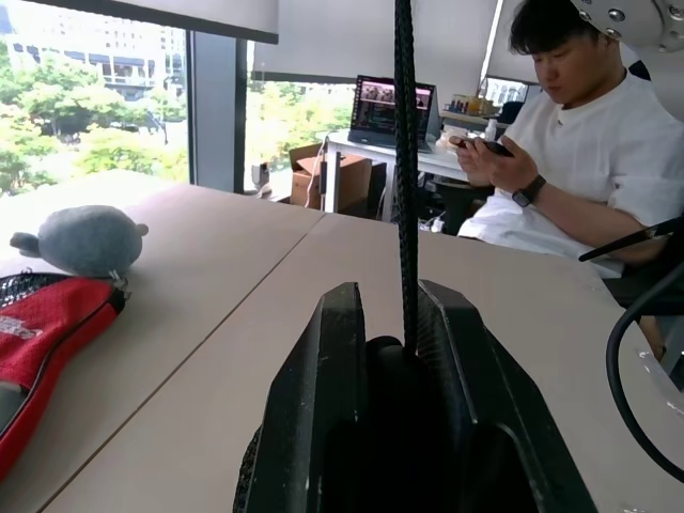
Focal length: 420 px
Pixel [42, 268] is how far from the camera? 38.8 centimetres
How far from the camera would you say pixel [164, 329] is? 34.8 centimetres
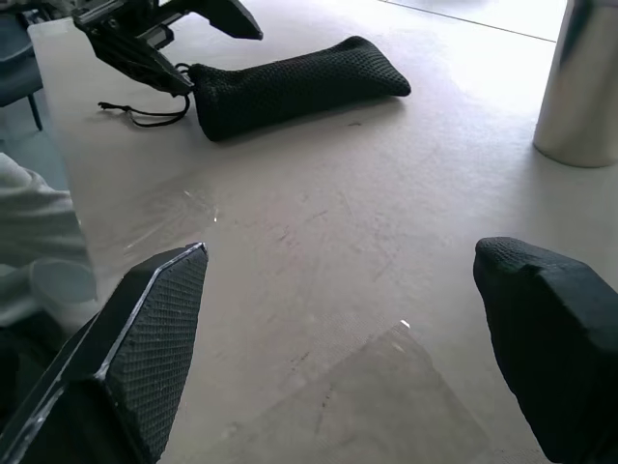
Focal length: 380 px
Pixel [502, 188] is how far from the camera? 19.2 centimetres
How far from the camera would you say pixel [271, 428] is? 12.4 centimetres
